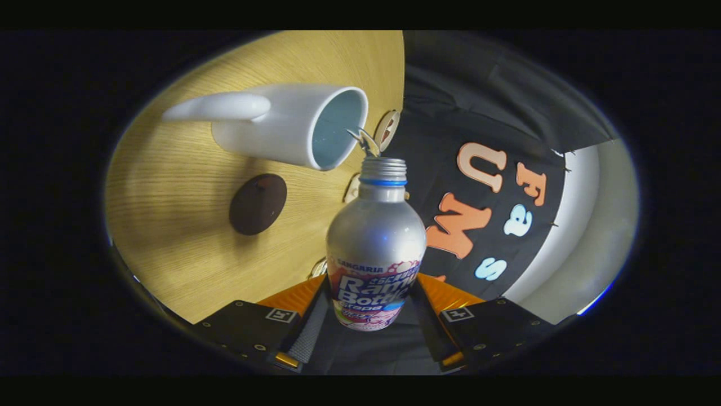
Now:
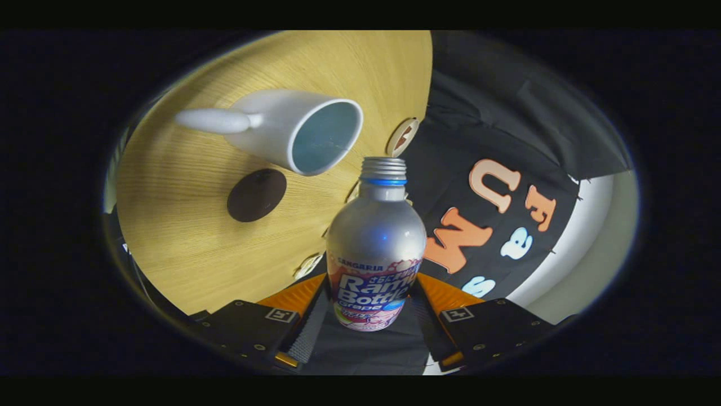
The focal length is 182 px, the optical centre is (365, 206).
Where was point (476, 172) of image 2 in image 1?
[463, 156]
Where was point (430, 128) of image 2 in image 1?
[409, 118]
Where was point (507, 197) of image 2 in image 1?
[498, 177]
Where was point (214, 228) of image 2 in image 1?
[220, 246]
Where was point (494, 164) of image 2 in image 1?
[479, 146]
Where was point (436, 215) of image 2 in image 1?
[433, 202]
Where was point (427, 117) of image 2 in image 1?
[405, 108]
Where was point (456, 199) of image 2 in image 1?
[449, 184]
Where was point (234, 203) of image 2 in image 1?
[236, 215]
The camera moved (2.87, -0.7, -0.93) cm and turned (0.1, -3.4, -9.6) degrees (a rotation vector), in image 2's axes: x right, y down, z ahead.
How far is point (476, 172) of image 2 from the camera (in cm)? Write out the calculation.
Match in image 1: (463, 156)
Lens distortion: too large to triangulate
Depth by eye ≈ 74.6 cm
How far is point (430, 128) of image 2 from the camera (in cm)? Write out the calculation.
Match in image 1: (409, 118)
Lens distortion: too large to triangulate
Depth by eye ≈ 77.3 cm
